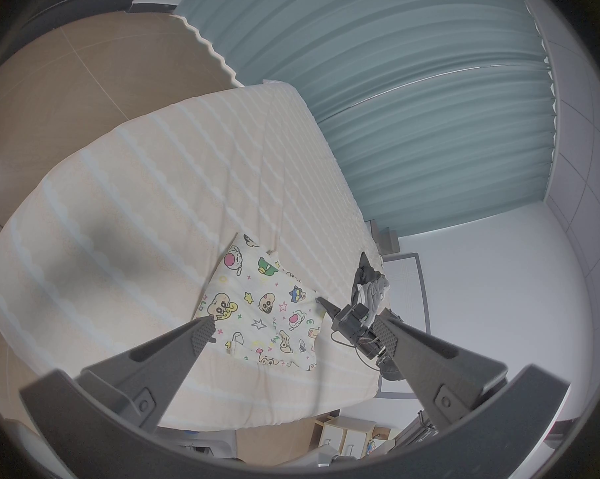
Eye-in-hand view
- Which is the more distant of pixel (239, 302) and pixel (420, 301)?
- pixel (420, 301)
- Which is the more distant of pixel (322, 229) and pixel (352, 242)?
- pixel (352, 242)
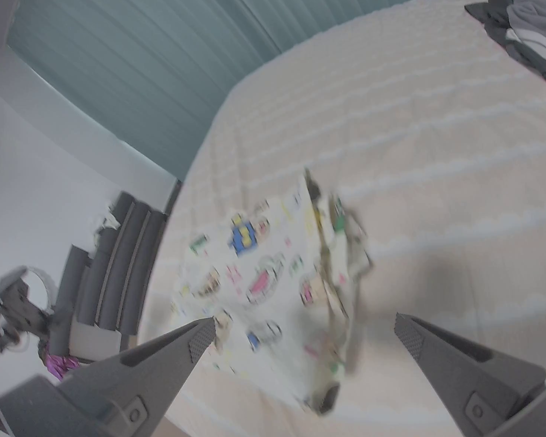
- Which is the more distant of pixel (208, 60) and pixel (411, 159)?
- pixel (208, 60)
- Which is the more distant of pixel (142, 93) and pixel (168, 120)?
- pixel (168, 120)
